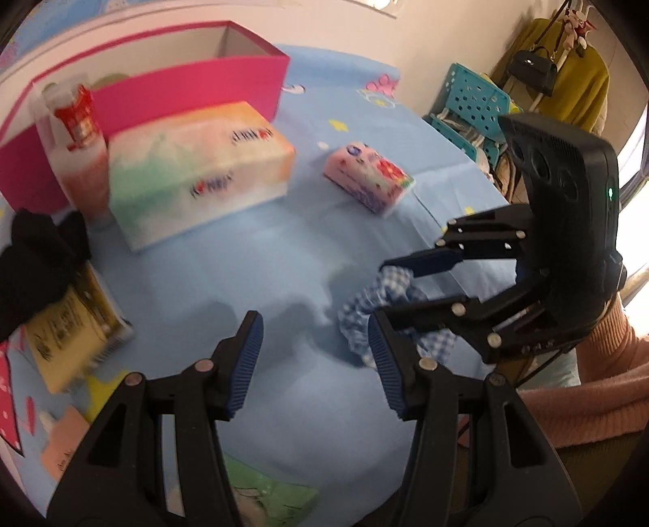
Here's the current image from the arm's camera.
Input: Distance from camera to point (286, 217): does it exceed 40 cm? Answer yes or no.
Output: No
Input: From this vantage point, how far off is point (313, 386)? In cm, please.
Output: Approx. 13.3 cm
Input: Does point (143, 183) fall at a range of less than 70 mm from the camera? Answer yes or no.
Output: No
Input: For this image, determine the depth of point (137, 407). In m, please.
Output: Approx. 0.050 m
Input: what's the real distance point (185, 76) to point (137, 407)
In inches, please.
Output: Approx. 7.9 in
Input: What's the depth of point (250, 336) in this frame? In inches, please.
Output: Approx. 3.8 in
